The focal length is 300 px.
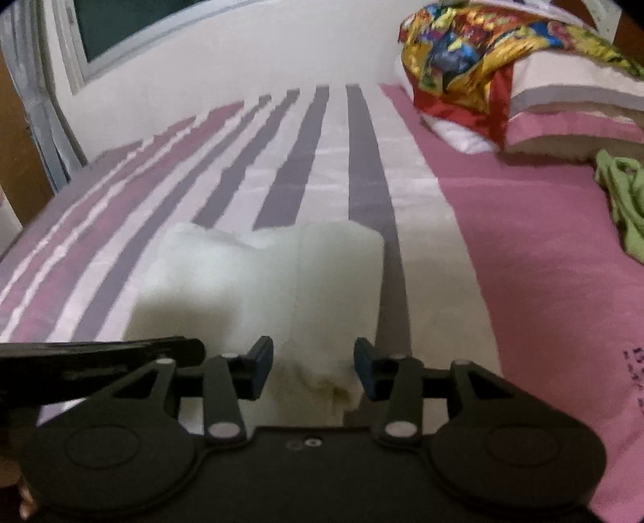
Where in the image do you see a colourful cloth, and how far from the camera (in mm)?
(475,53), 294 mm

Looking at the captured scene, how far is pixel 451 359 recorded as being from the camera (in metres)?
0.18

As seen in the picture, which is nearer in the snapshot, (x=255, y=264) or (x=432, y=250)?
(x=255, y=264)

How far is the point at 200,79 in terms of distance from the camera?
914 mm

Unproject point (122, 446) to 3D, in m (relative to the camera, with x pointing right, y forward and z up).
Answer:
(-0.039, 0.043, -0.035)

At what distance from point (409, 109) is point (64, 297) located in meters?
0.75

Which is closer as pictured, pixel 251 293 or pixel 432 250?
pixel 251 293

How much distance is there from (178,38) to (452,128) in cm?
106.6

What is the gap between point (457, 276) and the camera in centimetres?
22.9

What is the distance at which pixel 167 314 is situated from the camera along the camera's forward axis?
208mm

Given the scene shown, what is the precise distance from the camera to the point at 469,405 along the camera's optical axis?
0.06m

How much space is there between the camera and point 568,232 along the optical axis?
242mm

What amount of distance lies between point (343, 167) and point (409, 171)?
0.09 meters

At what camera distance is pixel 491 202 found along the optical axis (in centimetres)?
29.4

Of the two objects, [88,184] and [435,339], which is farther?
[88,184]

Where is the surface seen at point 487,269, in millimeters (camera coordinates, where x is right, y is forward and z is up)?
(149, 229, 4)

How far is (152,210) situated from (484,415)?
499 mm

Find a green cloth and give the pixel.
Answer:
[622, 201]

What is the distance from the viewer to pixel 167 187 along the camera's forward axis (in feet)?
1.60
